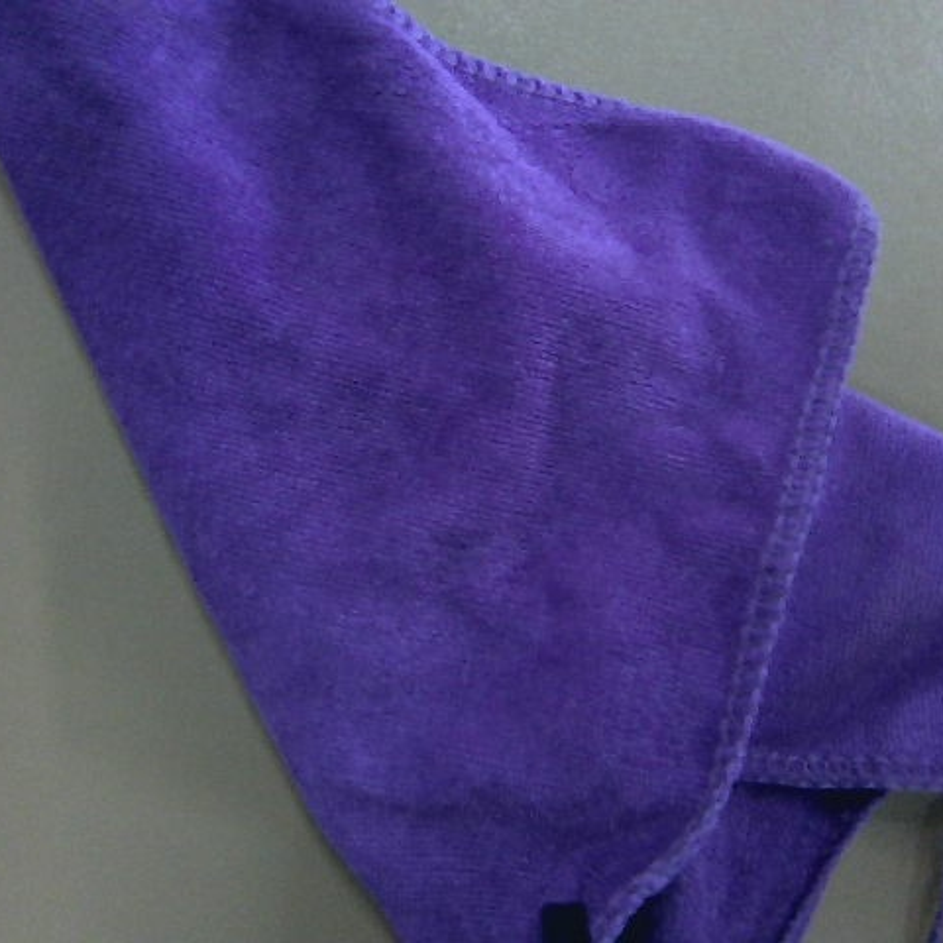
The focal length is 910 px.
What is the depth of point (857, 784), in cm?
16.9
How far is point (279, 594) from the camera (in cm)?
15.8
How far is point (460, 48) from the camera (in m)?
0.181
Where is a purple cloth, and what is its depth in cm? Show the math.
Location: (596, 604)
Opposite edges: (205, 600), (869, 268)
Size in the image = sqrt((869 - 205)^2 + (600 - 268)^2) = 742 px
True size ≈ 13.4 cm
Distance = focal length * true size / size in the image = 910 * 13.4 / 742 = 16.4 cm
